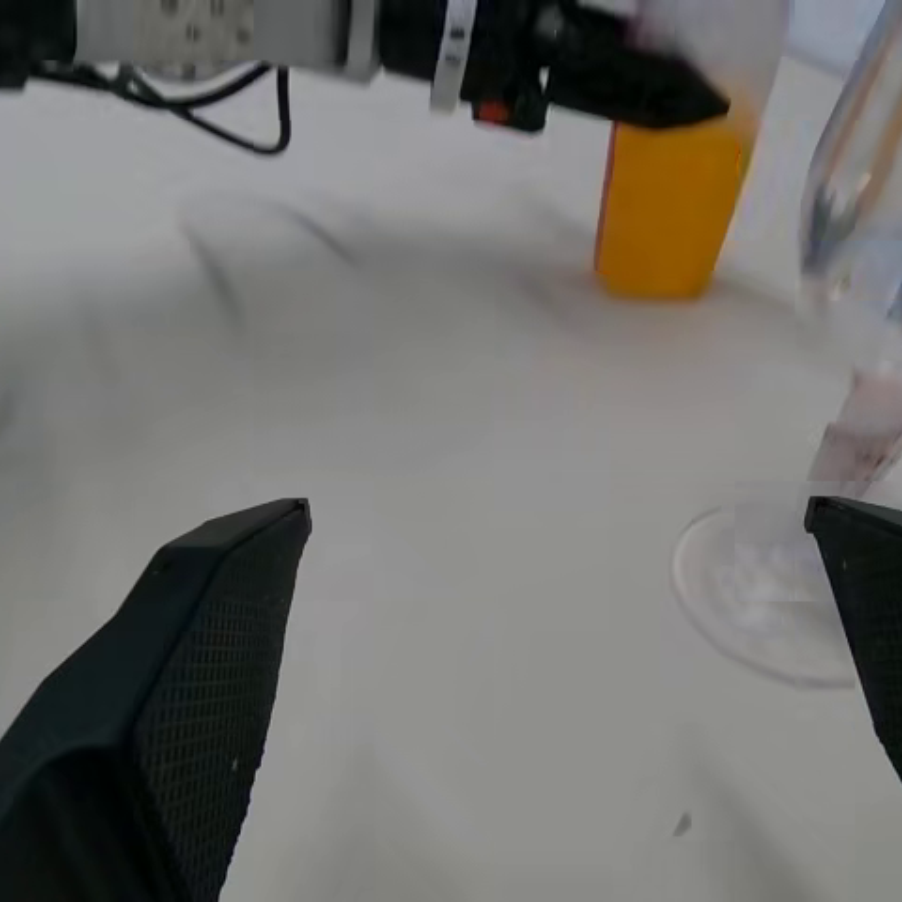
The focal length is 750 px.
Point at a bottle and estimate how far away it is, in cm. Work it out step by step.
Location: (647, 239)
Opposite edges: (613, 128), (750, 159)
Size in pixels = √((750 - 613)² + (159 - 128)²) = 140 px
Physical size ≈ 6.2 cm
Distance from the camera = focal length · physical size / size in pixels = 750 · 6.2 / 140 = 33.2 cm
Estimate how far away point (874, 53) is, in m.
0.140
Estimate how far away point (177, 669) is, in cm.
6.4
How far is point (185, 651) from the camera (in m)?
0.065
